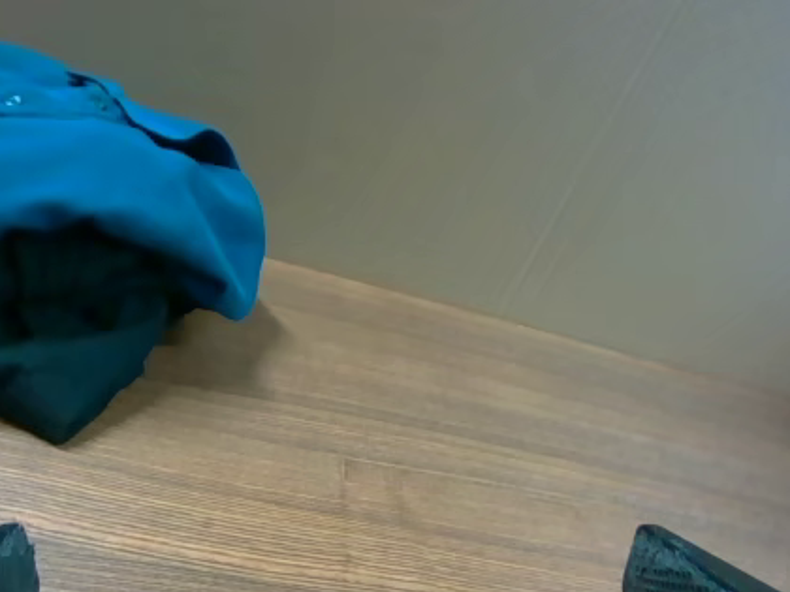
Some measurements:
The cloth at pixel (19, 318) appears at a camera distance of 32.6 cm.
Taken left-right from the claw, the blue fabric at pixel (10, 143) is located 17.1 cm left.
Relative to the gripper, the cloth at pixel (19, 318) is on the left.
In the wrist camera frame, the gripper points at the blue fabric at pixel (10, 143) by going up.
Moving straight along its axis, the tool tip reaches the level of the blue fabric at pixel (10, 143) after 26.0 cm.
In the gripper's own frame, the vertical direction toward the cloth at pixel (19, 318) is down.
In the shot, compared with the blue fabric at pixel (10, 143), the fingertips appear lower.
